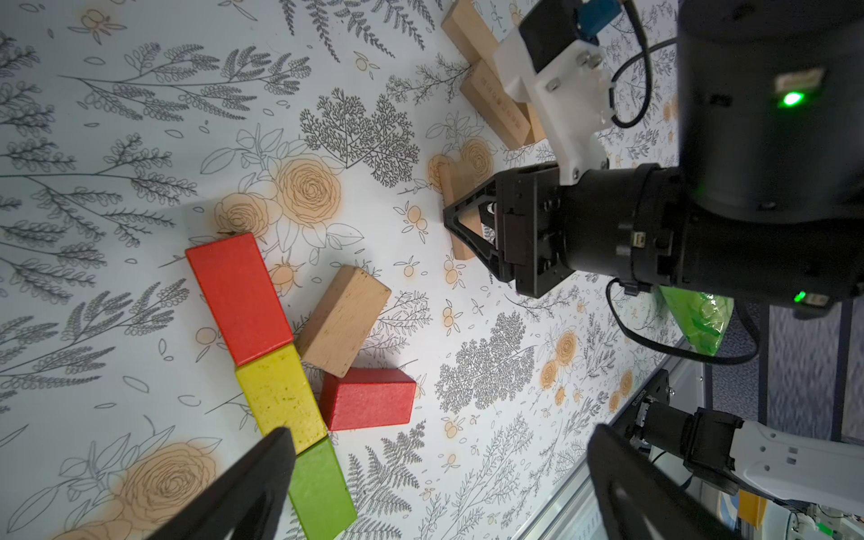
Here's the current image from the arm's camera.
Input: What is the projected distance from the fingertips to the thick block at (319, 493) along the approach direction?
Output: About 4.3 cm along the axis.
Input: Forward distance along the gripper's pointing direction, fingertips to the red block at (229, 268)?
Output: About 7.2 cm.
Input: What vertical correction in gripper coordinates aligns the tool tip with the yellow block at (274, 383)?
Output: It's 3.9 cm down in the gripper's frame.
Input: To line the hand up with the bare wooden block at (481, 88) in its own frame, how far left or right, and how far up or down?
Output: Shift 3.8 cm right and 9.9 cm up.
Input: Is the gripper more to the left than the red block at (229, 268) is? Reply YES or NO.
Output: NO
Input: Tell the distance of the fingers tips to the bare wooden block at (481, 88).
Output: 25.0 cm away.
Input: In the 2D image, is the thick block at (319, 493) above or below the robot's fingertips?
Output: In the 2D image, the thick block at (319, 493) is below the robot's fingertips.
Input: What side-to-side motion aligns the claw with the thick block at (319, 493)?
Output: Approximately 7.0 cm left.
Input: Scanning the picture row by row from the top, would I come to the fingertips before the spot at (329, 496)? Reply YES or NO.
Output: YES.
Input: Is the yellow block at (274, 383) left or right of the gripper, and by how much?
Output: I'd say 8.8 cm left.
